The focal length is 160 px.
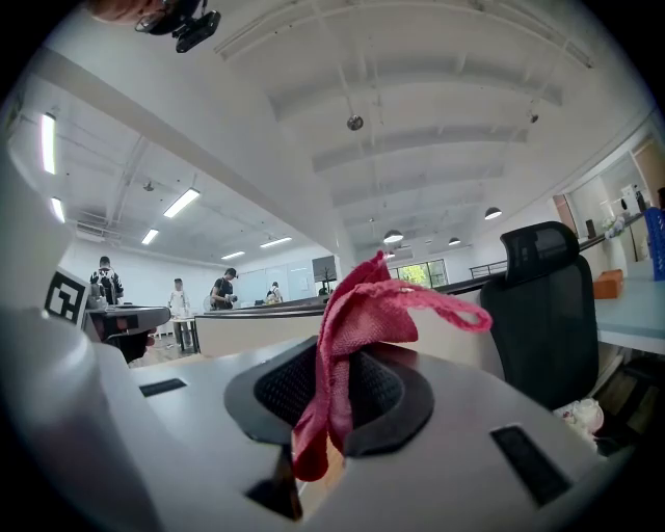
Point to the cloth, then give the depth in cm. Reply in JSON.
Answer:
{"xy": [357, 322], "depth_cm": 9.1}

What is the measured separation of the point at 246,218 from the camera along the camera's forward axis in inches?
153.50

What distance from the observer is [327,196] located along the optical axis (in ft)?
12.500

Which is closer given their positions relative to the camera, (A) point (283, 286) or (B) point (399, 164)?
(B) point (399, 164)

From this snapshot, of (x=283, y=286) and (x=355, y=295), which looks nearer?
(x=355, y=295)

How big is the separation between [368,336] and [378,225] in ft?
18.229

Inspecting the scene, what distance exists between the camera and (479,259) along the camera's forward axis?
4270 millimetres

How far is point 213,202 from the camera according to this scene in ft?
9.700

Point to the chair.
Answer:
(539,302)

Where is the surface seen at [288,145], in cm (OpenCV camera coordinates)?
(-72.0, -183.7, 208.9)

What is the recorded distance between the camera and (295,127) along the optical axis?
2.005m

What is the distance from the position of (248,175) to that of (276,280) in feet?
14.496

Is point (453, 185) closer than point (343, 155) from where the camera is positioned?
No

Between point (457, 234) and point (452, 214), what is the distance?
0.860 m

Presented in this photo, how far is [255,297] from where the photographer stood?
5190mm

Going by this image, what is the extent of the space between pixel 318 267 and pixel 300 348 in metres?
5.023

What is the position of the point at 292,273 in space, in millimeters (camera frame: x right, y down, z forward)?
(-1427, 387, 5274)

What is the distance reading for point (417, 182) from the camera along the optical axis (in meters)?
3.526

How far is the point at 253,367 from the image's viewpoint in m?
0.061
